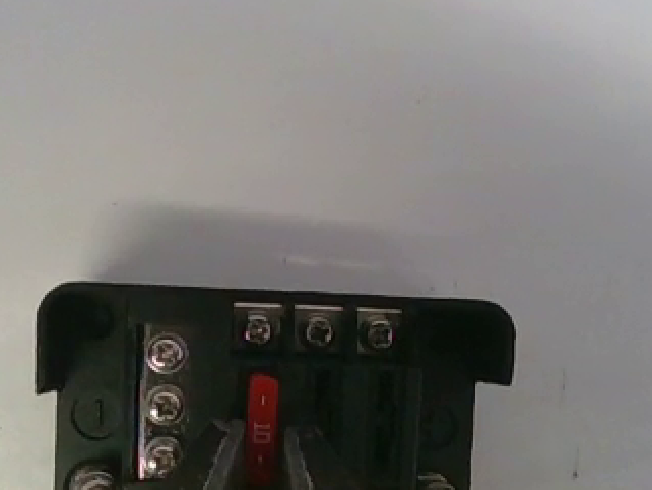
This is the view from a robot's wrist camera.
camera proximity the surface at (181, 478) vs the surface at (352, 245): The surface at (181, 478)
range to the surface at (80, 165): 169 millimetres
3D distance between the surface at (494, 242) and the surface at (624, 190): 32 millimetres
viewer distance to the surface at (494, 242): 182 millimetres
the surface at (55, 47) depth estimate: 170 millimetres
